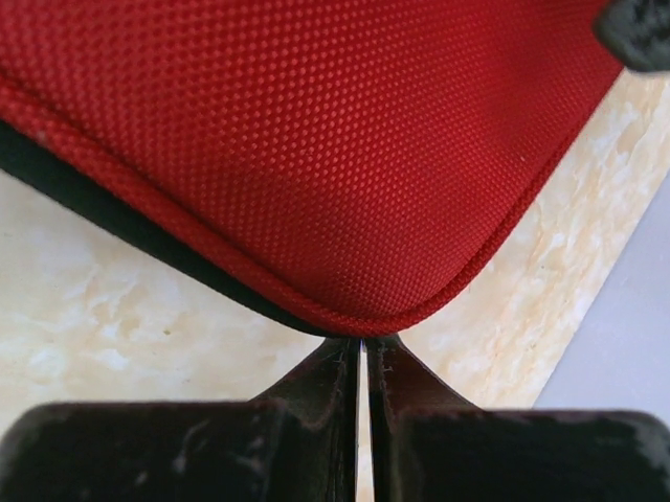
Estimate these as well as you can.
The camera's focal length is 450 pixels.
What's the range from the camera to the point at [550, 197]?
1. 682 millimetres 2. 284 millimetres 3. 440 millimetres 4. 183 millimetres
2
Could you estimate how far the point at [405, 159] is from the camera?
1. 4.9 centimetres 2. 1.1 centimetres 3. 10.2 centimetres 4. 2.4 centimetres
3
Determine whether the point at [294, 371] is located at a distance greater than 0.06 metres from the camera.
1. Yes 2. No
1
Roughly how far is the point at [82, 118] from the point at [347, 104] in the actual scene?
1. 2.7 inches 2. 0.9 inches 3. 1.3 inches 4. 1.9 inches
4
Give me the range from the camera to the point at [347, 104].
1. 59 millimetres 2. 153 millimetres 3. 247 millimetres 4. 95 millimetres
4
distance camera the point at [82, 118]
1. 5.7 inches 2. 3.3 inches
2
